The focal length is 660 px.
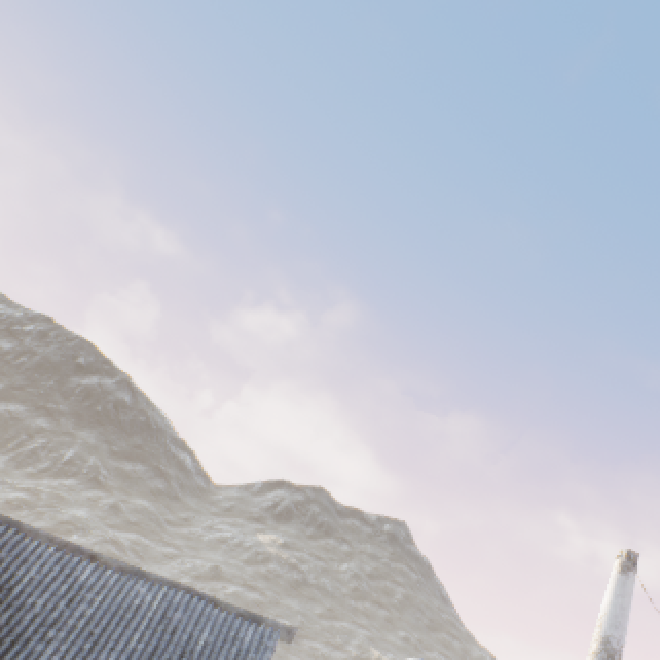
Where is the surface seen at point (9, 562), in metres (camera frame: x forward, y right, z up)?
(15.33, -6.69, -5.21)

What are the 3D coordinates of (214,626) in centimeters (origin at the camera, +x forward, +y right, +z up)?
(1551, -257, -709)

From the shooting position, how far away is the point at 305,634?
7728 cm

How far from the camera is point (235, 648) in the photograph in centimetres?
1511

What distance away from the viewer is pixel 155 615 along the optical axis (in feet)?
50.0

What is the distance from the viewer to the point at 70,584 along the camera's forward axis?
15.3m

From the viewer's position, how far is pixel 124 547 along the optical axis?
7776 cm

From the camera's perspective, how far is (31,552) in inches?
620

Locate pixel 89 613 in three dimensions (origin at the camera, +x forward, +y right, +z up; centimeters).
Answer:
(1479, -500, -627)

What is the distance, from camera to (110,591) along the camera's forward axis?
50.8ft

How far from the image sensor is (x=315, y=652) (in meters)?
73.0

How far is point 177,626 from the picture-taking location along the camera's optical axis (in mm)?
15170
